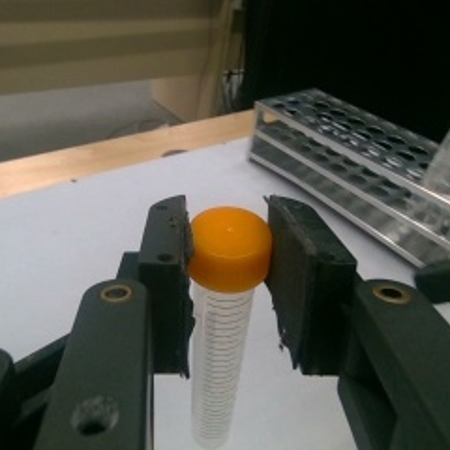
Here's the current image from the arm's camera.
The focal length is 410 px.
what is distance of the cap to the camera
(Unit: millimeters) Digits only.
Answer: 91
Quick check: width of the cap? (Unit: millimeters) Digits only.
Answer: 18
